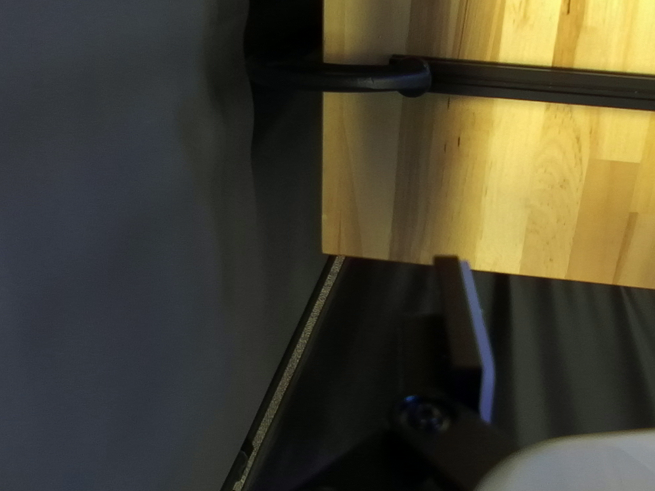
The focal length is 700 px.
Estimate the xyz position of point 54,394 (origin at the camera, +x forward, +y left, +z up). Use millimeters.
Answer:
(402, 153, -84)

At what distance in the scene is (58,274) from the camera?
0.40 meters

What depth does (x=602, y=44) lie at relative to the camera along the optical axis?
0.45 m

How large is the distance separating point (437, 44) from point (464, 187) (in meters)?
0.10

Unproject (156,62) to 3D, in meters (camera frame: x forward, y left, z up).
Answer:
(0.475, 0.111, 0.120)

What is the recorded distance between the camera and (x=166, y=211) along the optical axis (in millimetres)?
505

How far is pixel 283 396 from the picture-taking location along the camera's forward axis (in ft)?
2.37

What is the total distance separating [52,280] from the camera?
1.288 ft

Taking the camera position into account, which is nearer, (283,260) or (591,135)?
(591,135)

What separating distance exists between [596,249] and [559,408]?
19.6 cm

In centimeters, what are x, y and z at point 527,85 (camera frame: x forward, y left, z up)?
(46.1, -13.3, 10.6)

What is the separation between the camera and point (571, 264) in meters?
0.51

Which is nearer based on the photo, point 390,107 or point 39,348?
point 39,348

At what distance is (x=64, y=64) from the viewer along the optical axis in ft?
1.27

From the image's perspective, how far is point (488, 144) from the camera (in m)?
0.49

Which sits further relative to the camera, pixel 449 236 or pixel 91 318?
pixel 449 236

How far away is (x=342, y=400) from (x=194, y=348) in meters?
0.19

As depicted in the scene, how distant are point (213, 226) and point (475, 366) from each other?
48.9cm

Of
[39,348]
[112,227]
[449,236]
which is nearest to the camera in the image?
[39,348]

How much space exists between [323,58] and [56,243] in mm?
218

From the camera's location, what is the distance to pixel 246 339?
674 mm

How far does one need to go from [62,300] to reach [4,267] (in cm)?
5.1

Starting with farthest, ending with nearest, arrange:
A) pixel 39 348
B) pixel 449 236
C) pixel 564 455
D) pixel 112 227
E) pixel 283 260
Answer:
pixel 283 260
pixel 449 236
pixel 112 227
pixel 39 348
pixel 564 455
